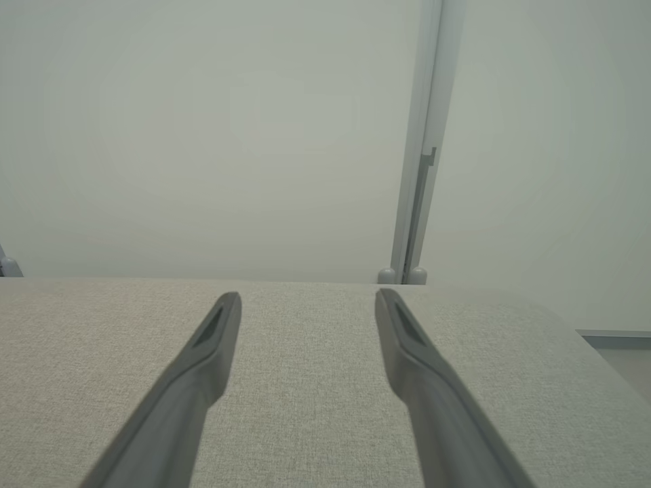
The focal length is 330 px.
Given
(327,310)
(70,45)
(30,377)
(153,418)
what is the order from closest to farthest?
(153,418), (30,377), (327,310), (70,45)

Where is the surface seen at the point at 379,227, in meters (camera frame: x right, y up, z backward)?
(0.113, 0.035, -0.721)

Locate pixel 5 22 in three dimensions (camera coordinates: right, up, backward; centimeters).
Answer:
(-55.7, 38.9, -52.2)

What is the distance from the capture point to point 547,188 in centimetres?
69.0

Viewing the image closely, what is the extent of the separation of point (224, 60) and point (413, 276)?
22.62 inches

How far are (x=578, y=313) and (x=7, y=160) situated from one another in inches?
52.43

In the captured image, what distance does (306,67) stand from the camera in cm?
58.2

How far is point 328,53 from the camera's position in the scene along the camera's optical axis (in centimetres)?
57.4

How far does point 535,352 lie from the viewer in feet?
1.215

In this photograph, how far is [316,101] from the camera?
0.607 m

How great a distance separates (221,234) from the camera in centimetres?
71.8

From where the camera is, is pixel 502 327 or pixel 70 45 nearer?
pixel 502 327

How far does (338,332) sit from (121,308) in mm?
256

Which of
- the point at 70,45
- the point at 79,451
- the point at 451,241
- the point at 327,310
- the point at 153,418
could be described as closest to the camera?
the point at 153,418

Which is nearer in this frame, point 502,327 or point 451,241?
point 502,327

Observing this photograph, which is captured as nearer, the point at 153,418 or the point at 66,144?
the point at 153,418

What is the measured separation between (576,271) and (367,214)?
503 mm

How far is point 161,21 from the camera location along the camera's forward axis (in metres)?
0.538

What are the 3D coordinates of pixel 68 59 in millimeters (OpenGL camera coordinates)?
(-456, 330, -554)

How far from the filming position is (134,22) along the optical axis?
537 mm

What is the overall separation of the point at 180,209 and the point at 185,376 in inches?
26.93

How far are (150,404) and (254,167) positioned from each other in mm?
628

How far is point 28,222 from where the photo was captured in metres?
0.694
